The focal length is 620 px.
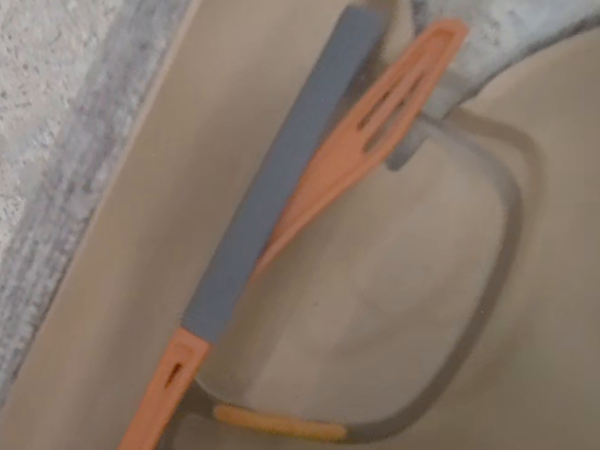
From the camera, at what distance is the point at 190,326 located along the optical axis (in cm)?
11.2

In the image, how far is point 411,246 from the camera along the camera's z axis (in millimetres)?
135

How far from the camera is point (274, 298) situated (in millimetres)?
134

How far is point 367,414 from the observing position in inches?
5.28

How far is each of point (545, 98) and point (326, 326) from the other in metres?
0.06

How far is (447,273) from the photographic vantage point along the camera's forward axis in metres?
0.14

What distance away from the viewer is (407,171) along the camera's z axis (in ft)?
0.44

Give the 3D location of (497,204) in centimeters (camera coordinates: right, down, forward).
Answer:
(3.4, -0.3, 13.7)

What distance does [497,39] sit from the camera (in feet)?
0.46

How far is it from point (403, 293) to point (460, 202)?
0.02 metres

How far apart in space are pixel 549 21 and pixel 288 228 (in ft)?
0.20

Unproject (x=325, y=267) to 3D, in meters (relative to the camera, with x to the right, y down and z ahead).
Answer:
(0.004, 0.009, 0.134)

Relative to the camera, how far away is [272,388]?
13.2 centimetres

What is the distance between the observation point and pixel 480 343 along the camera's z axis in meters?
0.14

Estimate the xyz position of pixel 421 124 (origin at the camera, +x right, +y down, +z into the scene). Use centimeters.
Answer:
(2.1, -1.8, 13.7)
